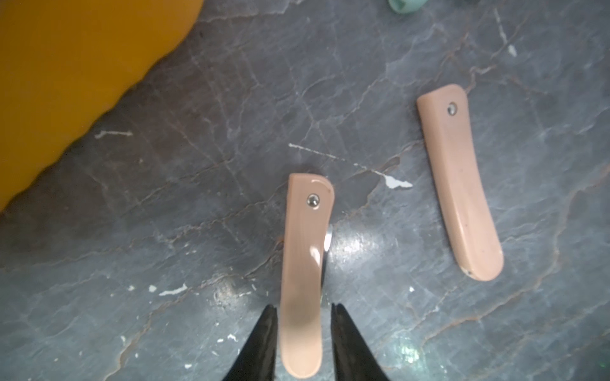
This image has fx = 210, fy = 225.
**Question:** Along the viewing direction, how far away is point (x=283, y=133), in cm? Round it. Just the number.
**Answer:** 10

**Question:** Give the depth of point (x=52, y=261) relative to the camera. Answer in cm. Round it. Just the number.
**Answer:** 10

**Question:** depth of point (x=493, y=283)
Answer in cm. Round it. Just the number.
**Answer:** 13

**Question:** Point (x=262, y=26): less than 20 cm from camera? Write 1 for yes and 0 for no.
**Answer:** 1

**Question:** Report the point-to-point distance between point (x=283, y=133) and point (x=272, y=330). Answer in cm. Round it. Just the number.
**Answer:** 8

**Question:** What's the z-distance of point (x=489, y=321) from the camera, in cm? Round it. Just the number.
**Answer:** 13

**Question:** Estimate how far from the lens point (x=272, y=330) is. Answer in cm. Round it. Just the number.
**Answer:** 8

**Question:** Camera-to-point (x=187, y=226) range, in cm? Round it. Just the number.
**Answer:** 10

